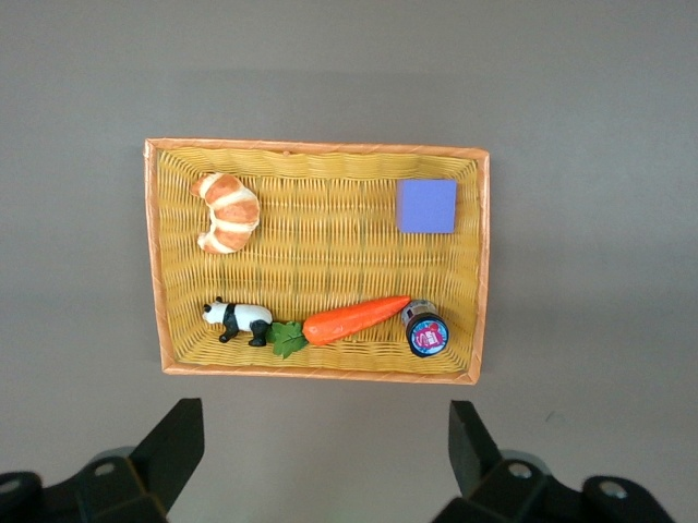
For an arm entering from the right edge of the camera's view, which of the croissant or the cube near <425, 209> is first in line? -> the cube
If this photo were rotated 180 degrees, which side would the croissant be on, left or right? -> right
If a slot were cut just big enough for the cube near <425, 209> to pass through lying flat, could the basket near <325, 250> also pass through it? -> no
